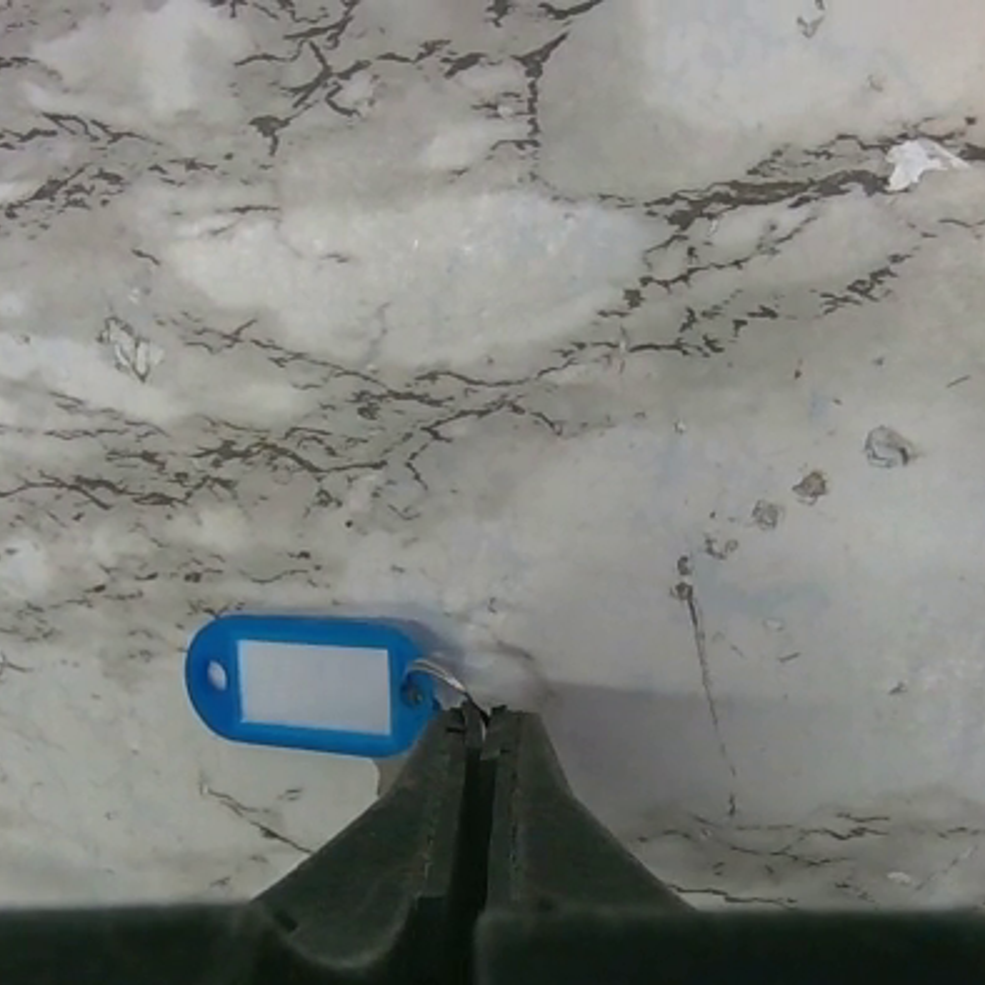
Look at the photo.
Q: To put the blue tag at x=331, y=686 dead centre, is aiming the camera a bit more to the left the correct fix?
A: yes
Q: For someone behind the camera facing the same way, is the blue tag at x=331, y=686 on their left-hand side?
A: yes
